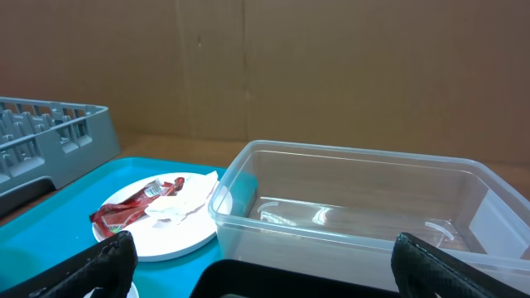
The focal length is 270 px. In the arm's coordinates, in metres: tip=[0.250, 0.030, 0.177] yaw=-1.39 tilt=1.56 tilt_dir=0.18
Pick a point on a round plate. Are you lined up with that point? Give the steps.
Round plate: pixel (166, 240)
Where the gripper would land, going straight down: below the image
Gap right in the image ≈ -0.123 m
Gap up in the image ≈ 0.189 m
Image right, in the arm's axes = (cos(yaw), sin(yaw)) = (cos(-1.39), sin(-1.39)) = (0.180, -0.984)
Image up, in the arm's axes = (-sin(yaw), cos(yaw)) = (0.984, 0.180)
Move = gap right × image right + gap up × image up = -0.123 × (0.180, -0.984) + 0.189 × (0.984, 0.180) = (0.164, 0.155) m
Target = tip + move = (0.250, 0.030) + (0.164, 0.155) = (0.414, 0.185) m
Length of the move = √(0.164² + 0.155²) = 0.226 m
Lined up (within 0.02 m)? 0.226 ≥ 0.02, so no
